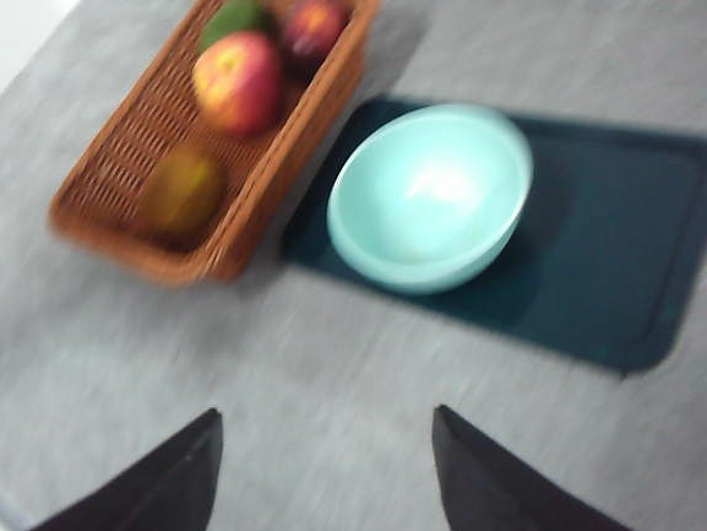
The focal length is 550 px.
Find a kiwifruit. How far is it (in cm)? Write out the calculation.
Position in the image: (183, 189)
Edges: (160, 235), (206, 152)
Size in the image = sqrt((206 - 160)**2 + (235 - 152)**2) = 95 px
Physical size ~ 7.6 cm
Distance from the camera = focal length * physical size / size in the image = 550 * 7.6 / 95 = 44.0 cm
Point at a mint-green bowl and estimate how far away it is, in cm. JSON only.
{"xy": [430, 198], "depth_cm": 39.0}
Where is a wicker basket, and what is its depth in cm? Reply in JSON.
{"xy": [279, 184], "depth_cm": 42.9}
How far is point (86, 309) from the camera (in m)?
0.479
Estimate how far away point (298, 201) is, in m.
0.451
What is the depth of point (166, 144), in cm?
51.3
